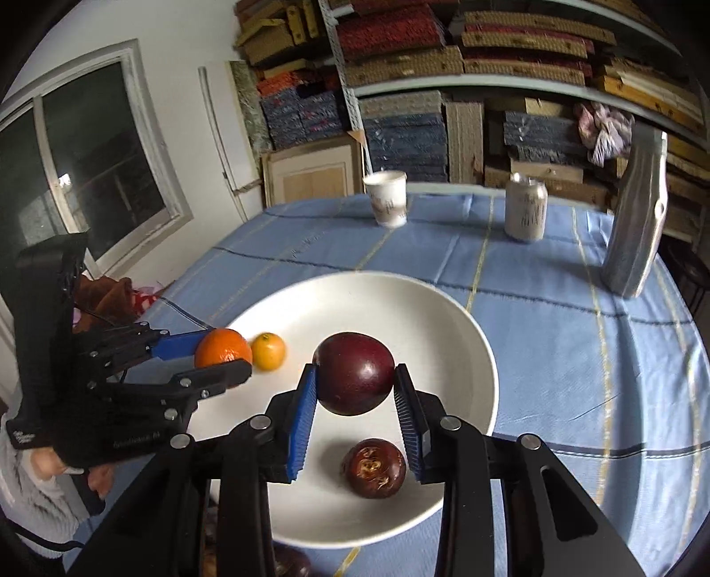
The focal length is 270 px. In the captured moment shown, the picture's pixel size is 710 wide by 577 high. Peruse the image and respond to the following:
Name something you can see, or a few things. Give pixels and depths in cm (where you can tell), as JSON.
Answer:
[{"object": "smooth dark purple fruit", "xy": [354, 373], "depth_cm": 11.6}, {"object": "tall grey bottle", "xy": [635, 222]}, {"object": "wrinkled dark purple fruit", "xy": [374, 462], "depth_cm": 14.8}, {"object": "paper cup", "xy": [387, 198], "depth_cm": 41.7}, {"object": "can", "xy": [526, 207], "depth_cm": 30.6}, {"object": "plate", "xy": [457, 337], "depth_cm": 21.5}]

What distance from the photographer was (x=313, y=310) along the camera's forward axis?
0.960 feet

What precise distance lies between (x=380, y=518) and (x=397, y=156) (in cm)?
136.0

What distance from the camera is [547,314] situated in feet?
0.782

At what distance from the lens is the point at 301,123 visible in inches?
50.83

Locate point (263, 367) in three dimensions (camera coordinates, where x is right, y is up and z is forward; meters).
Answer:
(-0.085, -0.059, 0.234)

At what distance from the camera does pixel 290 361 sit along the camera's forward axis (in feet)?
0.846

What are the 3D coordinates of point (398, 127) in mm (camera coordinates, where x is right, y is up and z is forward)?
(194, 817, 1080)

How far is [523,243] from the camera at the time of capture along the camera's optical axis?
0.342 metres

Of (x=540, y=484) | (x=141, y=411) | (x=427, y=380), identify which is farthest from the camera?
(x=427, y=380)

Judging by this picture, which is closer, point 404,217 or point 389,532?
point 389,532

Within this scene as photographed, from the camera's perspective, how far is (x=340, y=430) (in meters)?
0.193

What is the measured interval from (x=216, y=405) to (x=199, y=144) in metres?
1.451

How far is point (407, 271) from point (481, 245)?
121 mm

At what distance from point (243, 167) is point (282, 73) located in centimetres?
63.1

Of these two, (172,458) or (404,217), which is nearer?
(172,458)

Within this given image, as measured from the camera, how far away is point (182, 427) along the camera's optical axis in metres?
0.100

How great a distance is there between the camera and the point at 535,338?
0.725 feet
